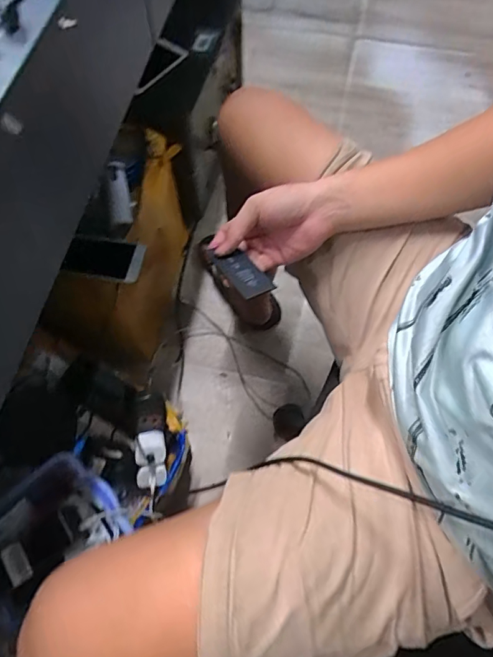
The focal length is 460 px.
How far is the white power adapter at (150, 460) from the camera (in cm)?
70.1
